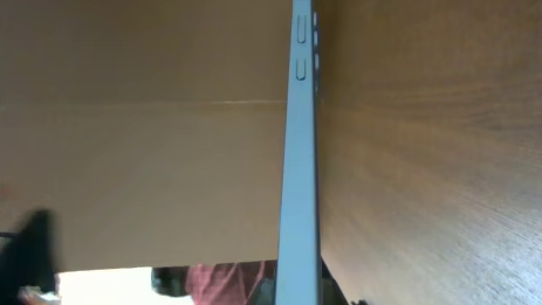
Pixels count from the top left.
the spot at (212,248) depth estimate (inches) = 37.6
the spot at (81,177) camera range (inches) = 36.1
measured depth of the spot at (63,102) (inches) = 34.9
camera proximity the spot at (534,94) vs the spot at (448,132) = spot at (534,94)
